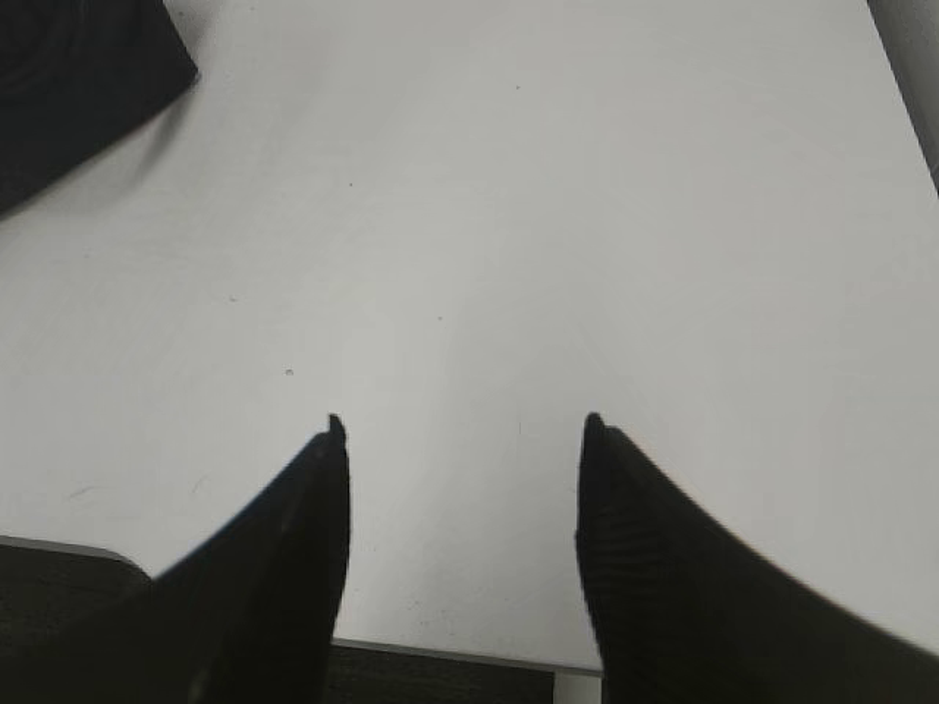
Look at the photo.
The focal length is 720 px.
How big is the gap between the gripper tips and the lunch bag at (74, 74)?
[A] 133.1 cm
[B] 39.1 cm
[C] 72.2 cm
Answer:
B
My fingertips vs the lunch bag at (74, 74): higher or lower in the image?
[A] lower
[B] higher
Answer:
A
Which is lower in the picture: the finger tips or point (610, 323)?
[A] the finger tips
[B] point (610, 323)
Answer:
A
